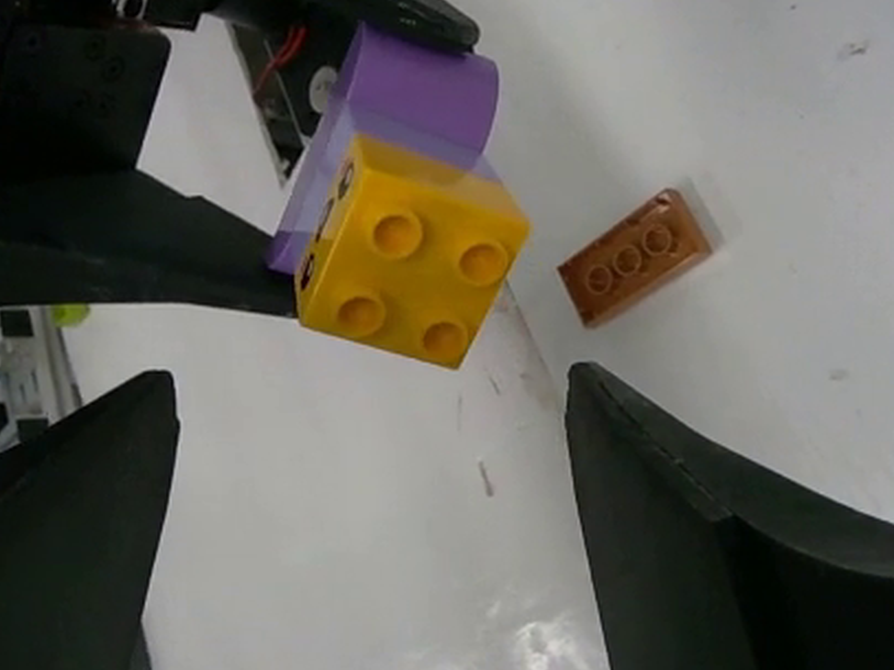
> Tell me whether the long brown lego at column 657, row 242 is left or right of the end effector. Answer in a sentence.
Relative to the gripper, the long brown lego at column 657, row 242 is on the right.
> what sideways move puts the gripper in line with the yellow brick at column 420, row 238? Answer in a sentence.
The side offset from the fingertips to the yellow brick at column 420, row 238 works out to 8 mm right.
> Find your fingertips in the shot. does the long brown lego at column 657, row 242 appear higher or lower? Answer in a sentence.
In the shot, the long brown lego at column 657, row 242 appears higher than the fingertips.
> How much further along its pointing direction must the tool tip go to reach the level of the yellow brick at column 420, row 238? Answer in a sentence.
The yellow brick at column 420, row 238 lies ahead of the gripper tips, along the gripper axis, by 18 mm.
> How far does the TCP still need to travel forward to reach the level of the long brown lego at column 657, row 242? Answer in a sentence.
Only counting the approach direction, the long brown lego at column 657, row 242 is forward of the fingertip plane by 162 mm.
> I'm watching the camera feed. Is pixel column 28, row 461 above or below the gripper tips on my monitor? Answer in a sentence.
In the 2D image, pixel column 28, row 461 is below the gripper tips.
